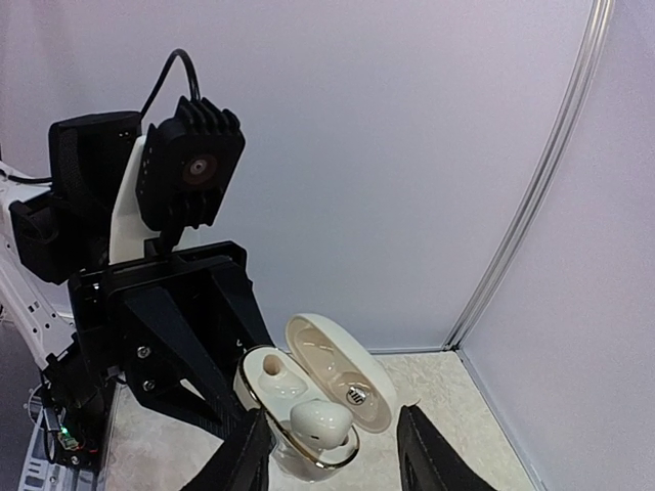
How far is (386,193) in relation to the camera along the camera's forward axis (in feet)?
1.90

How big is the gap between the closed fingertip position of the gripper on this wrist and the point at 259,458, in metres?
0.02

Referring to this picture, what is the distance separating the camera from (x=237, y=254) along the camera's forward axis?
196mm

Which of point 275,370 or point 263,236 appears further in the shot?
point 263,236

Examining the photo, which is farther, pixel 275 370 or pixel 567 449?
pixel 567 449

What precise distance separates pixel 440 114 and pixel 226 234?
1.313 feet

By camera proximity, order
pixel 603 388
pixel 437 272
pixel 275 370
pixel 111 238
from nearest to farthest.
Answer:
1. pixel 275 370
2. pixel 111 238
3. pixel 603 388
4. pixel 437 272

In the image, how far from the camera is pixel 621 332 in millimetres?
418

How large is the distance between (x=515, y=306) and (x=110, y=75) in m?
0.84

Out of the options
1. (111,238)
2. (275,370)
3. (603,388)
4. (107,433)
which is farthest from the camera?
(603,388)

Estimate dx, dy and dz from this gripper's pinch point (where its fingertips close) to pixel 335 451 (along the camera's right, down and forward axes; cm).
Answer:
(0.1, 1.3, 0.4)

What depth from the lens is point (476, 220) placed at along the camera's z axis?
65.2 centimetres

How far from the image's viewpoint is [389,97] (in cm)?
49.3

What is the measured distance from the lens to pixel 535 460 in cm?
51.2

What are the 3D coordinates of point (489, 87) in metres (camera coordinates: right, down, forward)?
(0.274, -0.267, 0.512)

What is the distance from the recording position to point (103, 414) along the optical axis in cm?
39.9

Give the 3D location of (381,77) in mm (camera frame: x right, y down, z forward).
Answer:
(77, -247, 474)

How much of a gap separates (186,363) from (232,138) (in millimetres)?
87

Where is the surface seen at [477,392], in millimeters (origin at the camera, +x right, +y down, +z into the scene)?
(323, 322, 667)

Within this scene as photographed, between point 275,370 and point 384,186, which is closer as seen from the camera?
point 275,370

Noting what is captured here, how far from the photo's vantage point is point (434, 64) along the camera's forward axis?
18.74 inches

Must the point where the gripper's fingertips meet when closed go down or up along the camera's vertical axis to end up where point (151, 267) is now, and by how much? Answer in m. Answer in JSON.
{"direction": "up", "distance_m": 0.041}

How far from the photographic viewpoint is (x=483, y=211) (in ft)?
2.12

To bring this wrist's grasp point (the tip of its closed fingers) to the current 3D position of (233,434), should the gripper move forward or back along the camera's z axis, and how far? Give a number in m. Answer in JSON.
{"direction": "back", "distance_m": 0.018}

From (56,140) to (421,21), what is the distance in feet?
1.60

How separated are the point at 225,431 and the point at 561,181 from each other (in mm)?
703

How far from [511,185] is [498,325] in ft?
1.01
